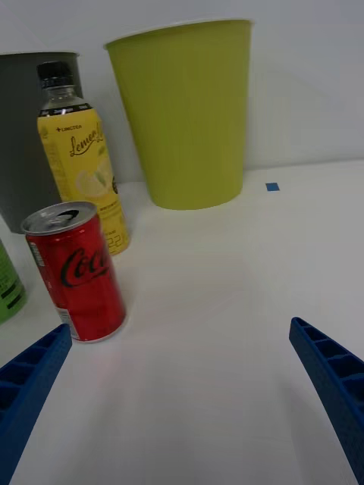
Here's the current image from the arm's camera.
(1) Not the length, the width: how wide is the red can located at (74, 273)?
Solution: ~4.9 cm
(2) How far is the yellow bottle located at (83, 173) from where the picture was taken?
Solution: ~30.6 cm
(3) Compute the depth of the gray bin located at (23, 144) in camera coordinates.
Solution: ~38.2 cm
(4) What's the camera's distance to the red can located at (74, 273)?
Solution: ~20.5 cm
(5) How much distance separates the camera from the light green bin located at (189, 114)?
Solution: ~38.1 cm
